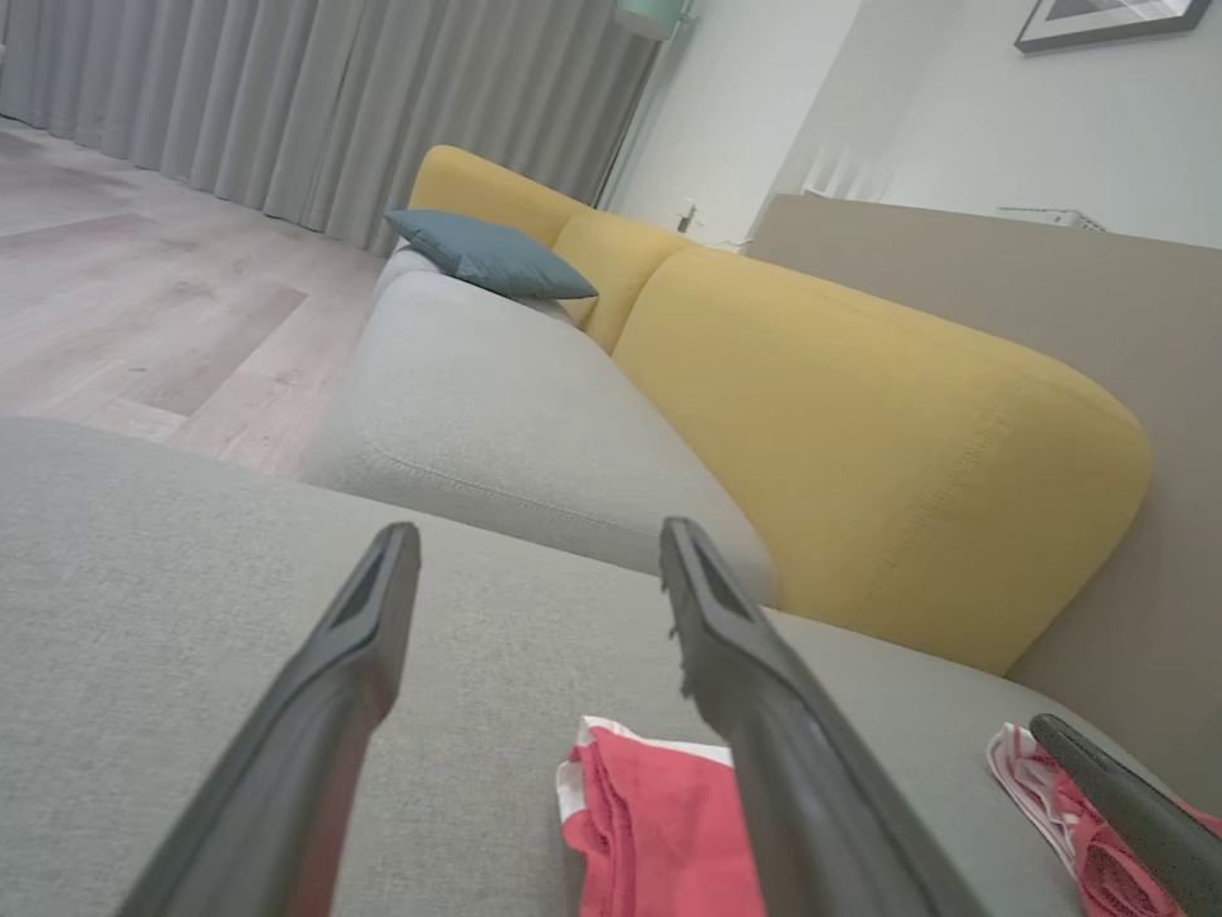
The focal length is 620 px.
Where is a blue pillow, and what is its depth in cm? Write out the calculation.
Pixel: (490, 256)
Edge pixels: (384, 216), (595, 295)
Size in the image = √((595 - 384)² + (295 - 216)²) = 225 px
Real size ≈ 65.2 cm
Distance = focal length × real size / size in the image = 620 × 65.2 / 225 = 179.7 cm
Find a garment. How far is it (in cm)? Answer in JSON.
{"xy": [658, 828], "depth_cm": 22.4}
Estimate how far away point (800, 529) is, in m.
0.81
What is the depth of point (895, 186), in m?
1.70
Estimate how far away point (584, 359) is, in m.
1.26
